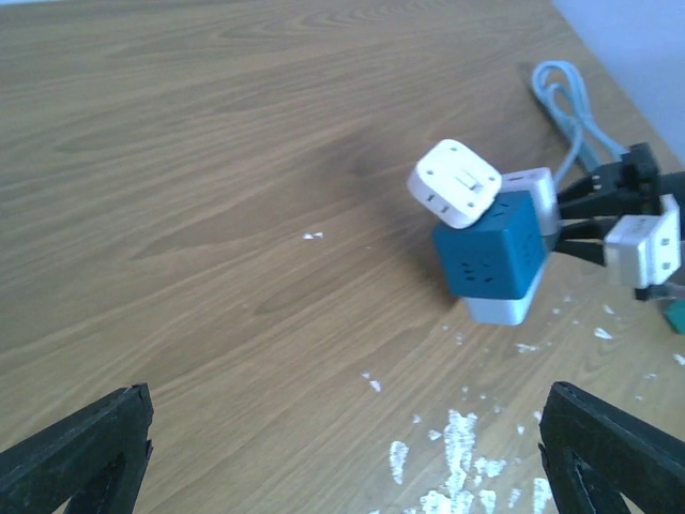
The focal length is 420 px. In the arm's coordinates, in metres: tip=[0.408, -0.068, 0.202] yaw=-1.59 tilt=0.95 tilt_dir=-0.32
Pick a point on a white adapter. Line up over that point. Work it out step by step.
White adapter: at (453, 181)
Spot straight below the gripper: (223, 443)
Offset right in the image ≈ 0.124 m
Offset up in the image ≈ 0.164 m
Image right, in the arm's axes = (cos(yaw), sin(yaw)) = (cos(-1.59), sin(-1.59)) = (-0.019, -1.000)
Image up, in the arm's axes = (-sin(yaw), cos(yaw)) = (1.000, -0.019)
Move = offset right × image right + offset up × image up = 0.124 × (-0.019, -1.000) + 0.164 × (1.000, -0.019) = (0.162, -0.127) m
Target = tip + move = (0.408, -0.068) + (0.162, -0.127) = (0.570, -0.195) m
Distance to move = √(0.162² + (-0.127)²) = 0.206 m
Already lined up (within 0.02 m)? 0.206 ≥ 0.02, so no
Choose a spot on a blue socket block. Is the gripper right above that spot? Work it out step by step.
Blue socket block: at (490, 259)
Spot straight below the gripper: (223, 443)
Offset right in the image ≈ 0.158 m
Offset up in the image ≈ 0.117 m
Image right, in the arm's axes = (cos(yaw), sin(yaw)) = (cos(-1.59), sin(-1.59)) = (-0.019, -1.000)
Image up, in the arm's axes = (-sin(yaw), cos(yaw)) = (1.000, -0.019)
Move = offset right × image right + offset up × image up = 0.158 × (-0.019, -1.000) + 0.117 × (1.000, -0.019) = (0.114, -0.160) m
Target = tip + move = (0.408, -0.068) + (0.114, -0.160) = (0.522, -0.228) m
Distance to move = √(0.114² + (-0.160)²) = 0.196 m
Lined up (within 0.02 m)? 0.196 ≥ 0.02, so no
